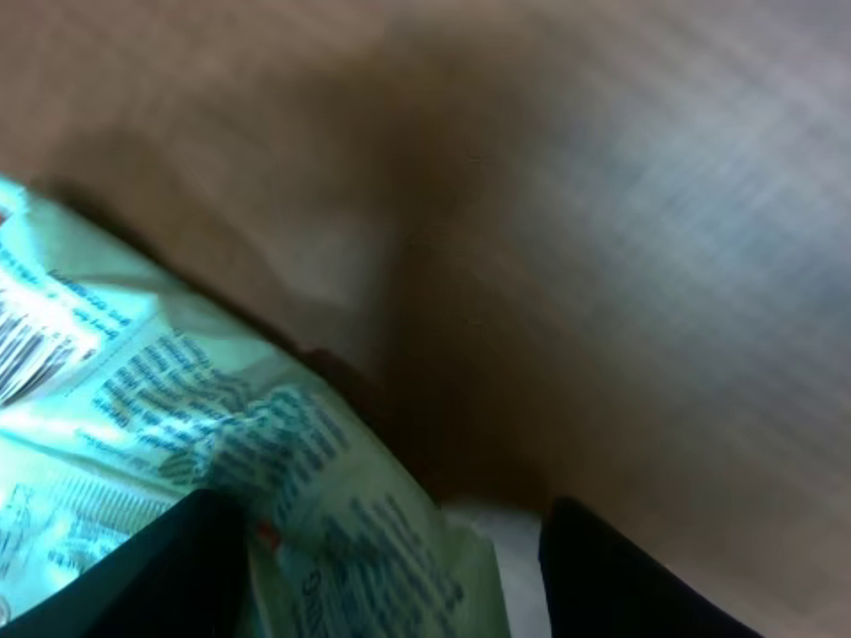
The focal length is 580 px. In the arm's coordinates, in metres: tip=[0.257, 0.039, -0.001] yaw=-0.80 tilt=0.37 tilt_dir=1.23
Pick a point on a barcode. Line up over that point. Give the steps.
Barcode: at (0, 342)
Spot straight below the gripper: (382, 524)
Offset right in the picture ≈ -0.063 m
Offset up in the picture ≈ 0.029 m
Picture right, in the arm's axes = (cos(yaw), sin(yaw)) = (cos(-0.80), sin(-0.80)) = (0.697, -0.717)
Picture up, in the arm's axes = (-sin(yaw), cos(yaw)) = (0.717, 0.697)
Move = offset right · picture right + offset up · picture up = -0.063 · (0.697, -0.717) + 0.029 · (0.717, 0.697) = (-0.023, 0.065) m
Target = tip + move = (0.257, 0.039) + (-0.023, 0.065) = (0.234, 0.104) m
Length of the move = √((-0.023)² + 0.065²) = 0.069 m
Lined up before moving (within 0.02 m)? 0.069 ≥ 0.02, so no
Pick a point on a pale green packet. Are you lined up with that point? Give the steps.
Pale green packet: at (94, 399)
Spot straight below the gripper: (382, 524)
Offset right in the picture ≈ -0.046 m
Offset up in the picture ≈ 0.021 m
Picture right, in the arm's axes = (cos(yaw), sin(yaw)) = (cos(-0.80), sin(-0.80)) = (0.697, -0.717)
Picture up, in the arm's axes = (-sin(yaw), cos(yaw)) = (0.717, 0.697)
Move = offset right · picture right + offset up · picture up = -0.046 · (0.697, -0.717) + 0.021 · (0.717, 0.697) = (-0.017, 0.048) m
Target = tip + move = (0.257, 0.039) + (-0.017, 0.048) = (0.240, 0.087) m
Length of the move = √((-0.017)² + 0.048²) = 0.051 m
Lined up (within 0.02 m)? 0.051 ≥ 0.02, so no
